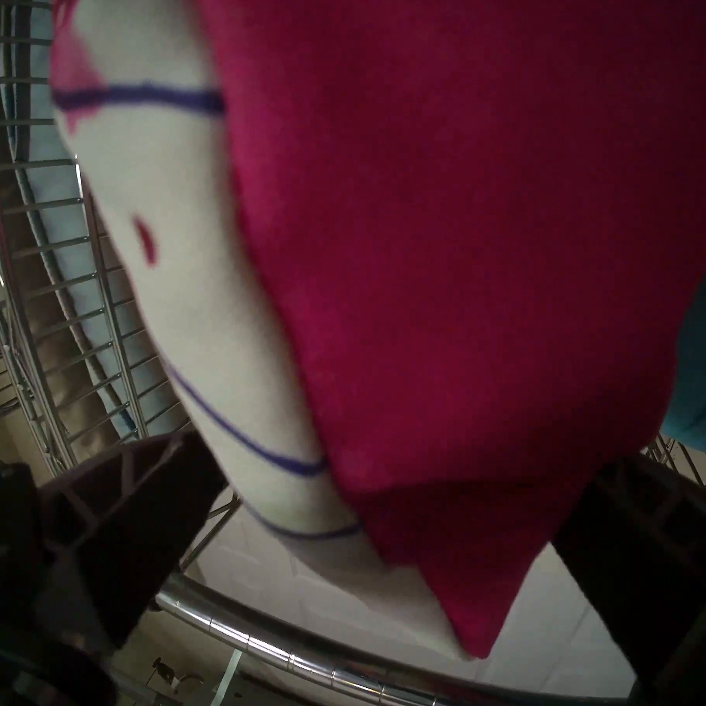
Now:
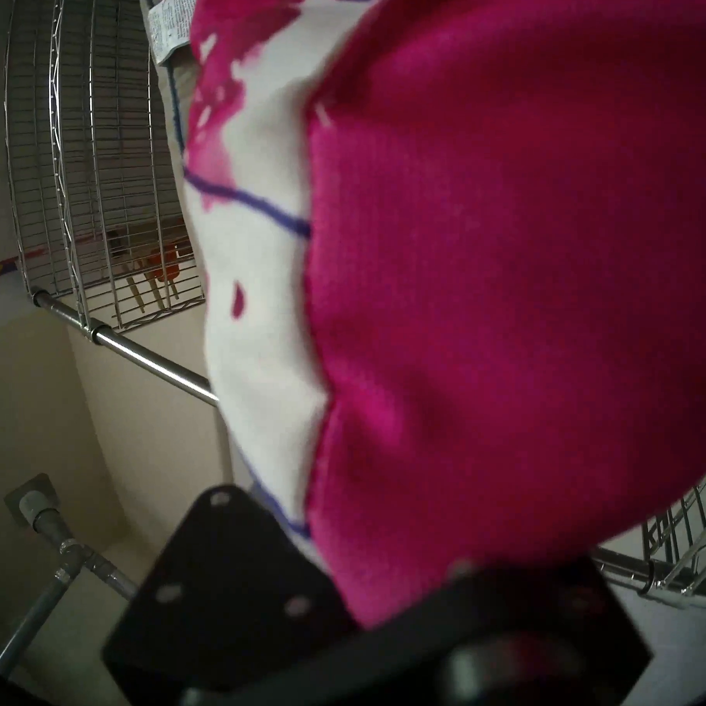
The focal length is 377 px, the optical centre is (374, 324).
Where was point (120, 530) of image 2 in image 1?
hidden
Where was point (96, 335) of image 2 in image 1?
out of view
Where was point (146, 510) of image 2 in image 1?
hidden
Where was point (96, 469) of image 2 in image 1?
hidden
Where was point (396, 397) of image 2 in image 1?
moved
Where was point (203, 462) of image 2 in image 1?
hidden
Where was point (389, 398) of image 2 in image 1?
moved
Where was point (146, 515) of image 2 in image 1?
hidden
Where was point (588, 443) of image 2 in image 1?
moved
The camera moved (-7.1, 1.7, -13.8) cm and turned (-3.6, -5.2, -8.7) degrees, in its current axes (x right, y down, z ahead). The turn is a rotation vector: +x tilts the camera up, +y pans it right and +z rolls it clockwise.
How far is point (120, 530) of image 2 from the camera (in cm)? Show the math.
In image 1: hidden, so can't triangulate
Estimated depth ≈ 225.2 cm
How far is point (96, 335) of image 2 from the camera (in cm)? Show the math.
In image 1: out of view, so can't triangulate
Estimated depth ≈ 50.2 cm
